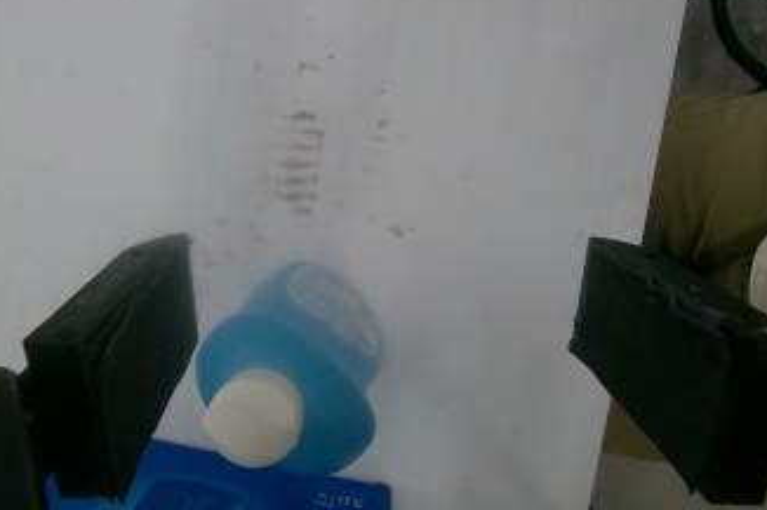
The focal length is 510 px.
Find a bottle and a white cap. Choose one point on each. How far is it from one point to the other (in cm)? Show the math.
Bottle: pixel (288, 360), depth: about 20.0 cm
White cap: pixel (252, 421), depth: about 17.5 cm
Gap in the image plane: about 1.7 cm
Depth gap = 20.0 - 17.5 = 2.5 cm
Straight-line distance = sqrt(gap in the image plane^2 + depth gap^2) = sqrt(1.7^2 + 2.5^2) = 3.0 cm
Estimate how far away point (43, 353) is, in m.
0.064
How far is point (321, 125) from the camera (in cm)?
35.7
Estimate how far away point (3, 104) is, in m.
0.379
